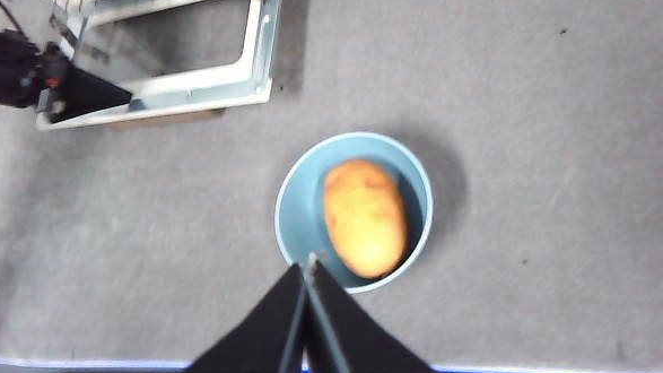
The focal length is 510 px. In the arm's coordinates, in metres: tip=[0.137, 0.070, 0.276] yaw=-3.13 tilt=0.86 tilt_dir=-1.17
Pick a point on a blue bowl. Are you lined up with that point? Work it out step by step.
Blue bowl: pixel (299, 210)
Going straight down, the gripper lands at: (457, 353)
Gap right in the image ≈ -0.108 m
Gap up in the image ≈ 0.107 m
Image right, in the arm's axes = (cos(yaw), sin(yaw)) = (cos(-3.13), sin(-3.13)) = (-1.000, -0.012)
Image up, in the arm's axes = (-sin(yaw), cos(yaw)) = (0.012, -1.000)
Move = gap right × image right + gap up × image up = -0.108 × (-1.000, -0.012) + 0.107 × (0.012, -1.000) = (0.109, -0.106) m
Goal = tip + move = (0.137, 0.070) + (0.109, -0.106) = (0.246, -0.036) m
Distance to move = √(0.109² + (-0.106)²) = 0.152 m
Lined up (within 0.02 m)? 0.152 ≥ 0.02, so no
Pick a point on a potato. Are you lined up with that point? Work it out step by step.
Potato: pixel (365, 218)
Going straight down, the gripper lands at: (457, 353)
Gap right in the image ≈ -0.045 m
Gap up in the image ≈ 0.085 m
Image right, in the arm's axes = (cos(yaw), sin(yaw)) = (cos(-3.13), sin(-3.13)) = (-1.000, -0.012)
Image up, in the arm's axes = (-sin(yaw), cos(yaw)) = (0.012, -1.000)
Move = gap right × image right + gap up × image up = -0.045 × (-1.000, -0.012) + 0.085 × (0.012, -1.000) = (0.046, -0.084) m
Goal = tip + move = (0.137, 0.070) + (0.046, -0.084) = (0.183, -0.014) m
Distance to move = √(0.046² + (-0.084)²) = 0.096 m
Lined up (within 0.02 m)? 0.096 ≥ 0.02, so no
